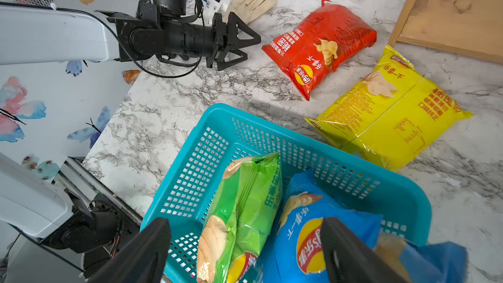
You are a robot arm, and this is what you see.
**Suppose the left side of the image were blacked out. Would the red bag @ x=333, y=24 be hidden?**
No.

**Splitting the photo down the middle, which half would be safe to throw away if the yellow bag @ x=394, y=112 is needed, left or right?**
Left.

